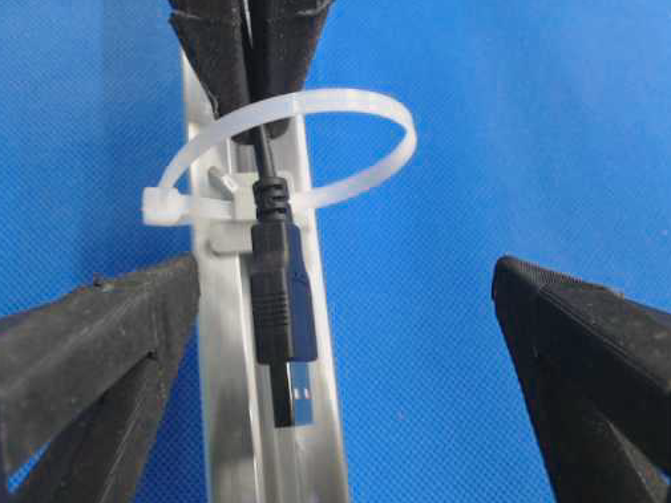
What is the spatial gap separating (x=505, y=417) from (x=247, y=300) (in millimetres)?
75

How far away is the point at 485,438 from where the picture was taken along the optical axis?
208 mm

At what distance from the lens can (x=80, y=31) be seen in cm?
24.5

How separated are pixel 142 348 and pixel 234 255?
0.06 metres

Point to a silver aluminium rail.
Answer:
(222, 370)

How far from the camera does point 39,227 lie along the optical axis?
219 millimetres

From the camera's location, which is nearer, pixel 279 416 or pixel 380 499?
pixel 279 416

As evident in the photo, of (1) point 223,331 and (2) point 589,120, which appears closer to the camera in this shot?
(1) point 223,331

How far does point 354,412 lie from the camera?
8.17 inches

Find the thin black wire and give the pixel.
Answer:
[281,297]

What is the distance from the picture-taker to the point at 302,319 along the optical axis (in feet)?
0.52

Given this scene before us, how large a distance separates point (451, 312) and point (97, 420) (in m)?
0.12

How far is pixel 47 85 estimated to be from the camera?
9.32 inches

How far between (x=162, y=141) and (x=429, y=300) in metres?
0.09

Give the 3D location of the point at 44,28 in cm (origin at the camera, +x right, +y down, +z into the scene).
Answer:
(-8.5, -6.5, 24.4)

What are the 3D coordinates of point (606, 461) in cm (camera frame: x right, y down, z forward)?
(3.8, 2.9, 11.8)

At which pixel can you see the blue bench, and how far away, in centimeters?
(560,92), 25.1 centimeters

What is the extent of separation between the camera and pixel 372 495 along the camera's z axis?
200mm

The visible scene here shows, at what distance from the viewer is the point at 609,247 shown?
0.23 meters

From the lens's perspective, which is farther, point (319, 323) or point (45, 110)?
point (45, 110)
